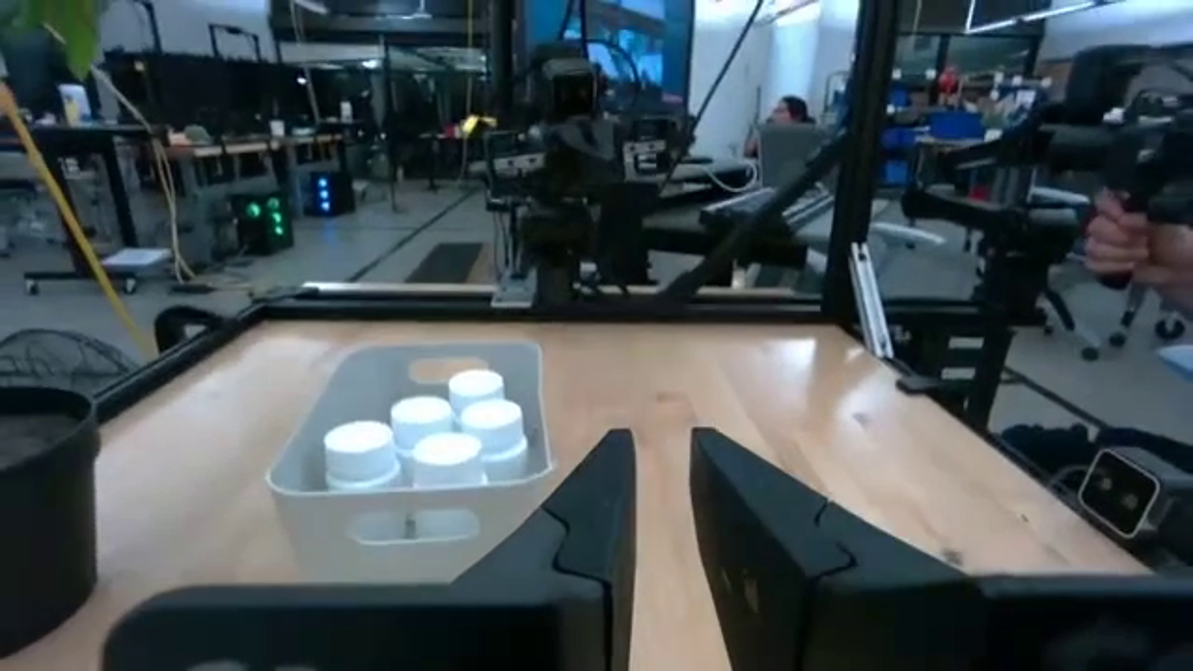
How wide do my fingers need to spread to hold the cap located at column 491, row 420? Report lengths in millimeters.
The real-world width of the cap located at column 491, row 420 is close to 36 millimeters.
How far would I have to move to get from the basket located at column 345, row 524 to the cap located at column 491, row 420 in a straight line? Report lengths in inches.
Taking depth into account, the basket located at column 345, row 524 and the cap located at column 491, row 420 are 3.9 inches apart.
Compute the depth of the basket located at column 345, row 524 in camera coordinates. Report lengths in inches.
The basket located at column 345, row 524 lies at roughly 11.0 inches from the camera.
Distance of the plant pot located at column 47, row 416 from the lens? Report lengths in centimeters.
The distance between the lens and the plant pot located at column 47, row 416 is 32.2 centimeters.
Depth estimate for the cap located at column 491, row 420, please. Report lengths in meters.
The camera sees the cap located at column 491, row 420 at a depth of 0.353 meters.
